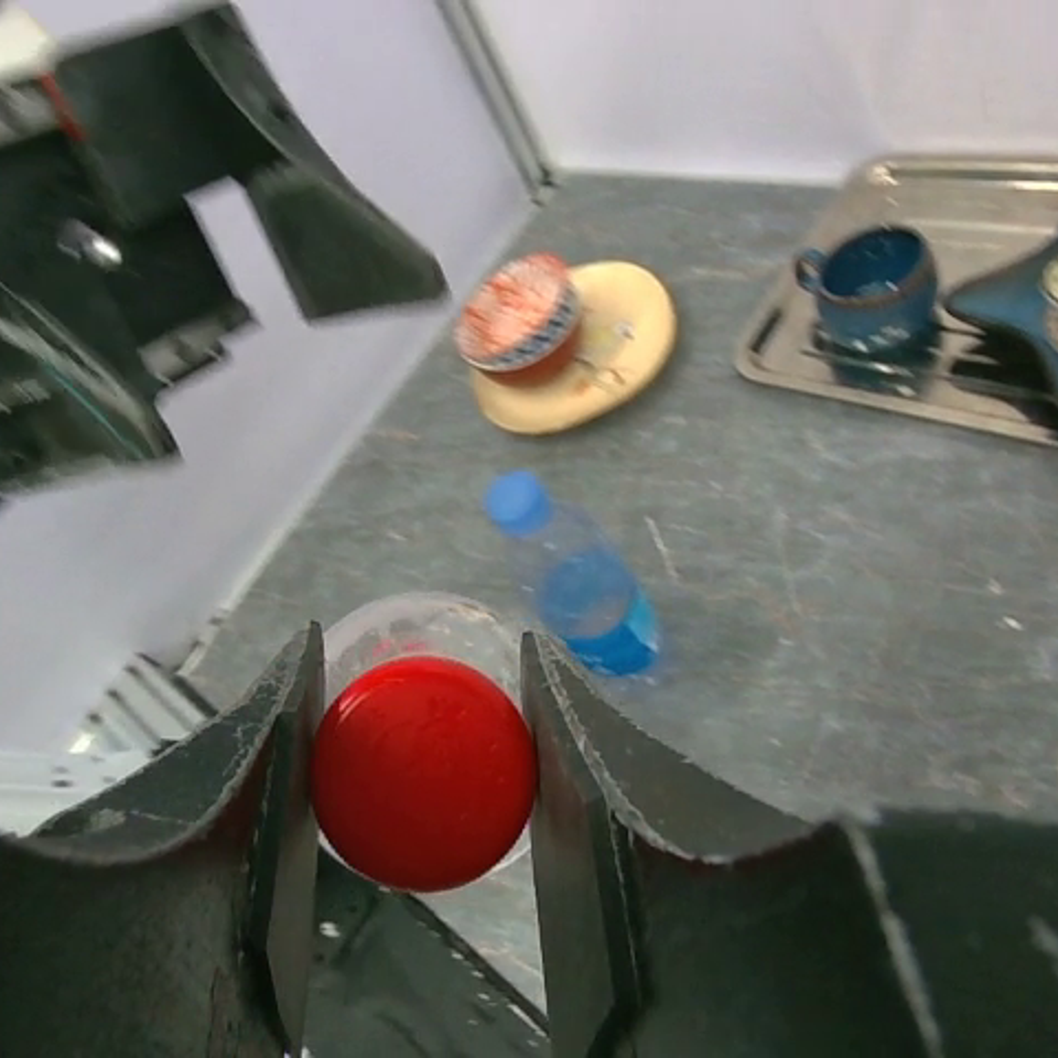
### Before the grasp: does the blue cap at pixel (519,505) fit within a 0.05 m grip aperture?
Yes

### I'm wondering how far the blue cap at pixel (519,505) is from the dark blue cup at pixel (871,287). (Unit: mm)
398

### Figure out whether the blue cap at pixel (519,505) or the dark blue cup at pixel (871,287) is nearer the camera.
blue cap

